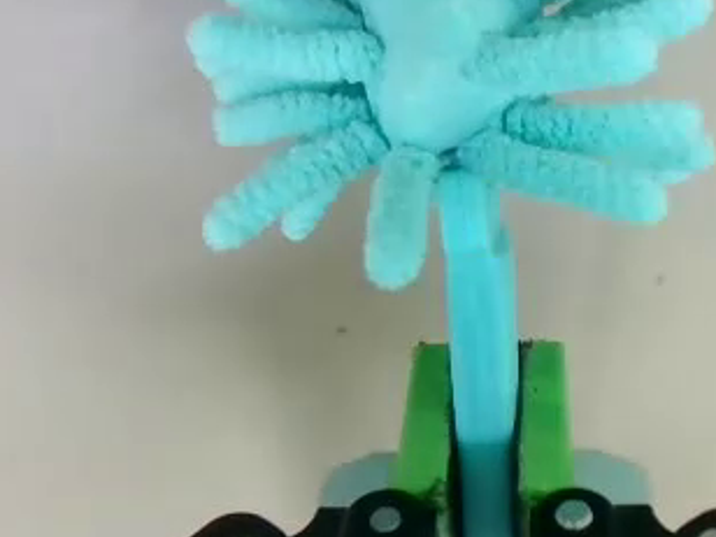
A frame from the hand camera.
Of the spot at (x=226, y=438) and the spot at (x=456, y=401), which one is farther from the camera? The spot at (x=226, y=438), by depth.
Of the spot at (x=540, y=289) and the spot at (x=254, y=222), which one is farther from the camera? The spot at (x=540, y=289), by depth.
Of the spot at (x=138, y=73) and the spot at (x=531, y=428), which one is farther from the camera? The spot at (x=138, y=73), by depth.
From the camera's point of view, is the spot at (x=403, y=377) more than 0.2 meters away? Yes
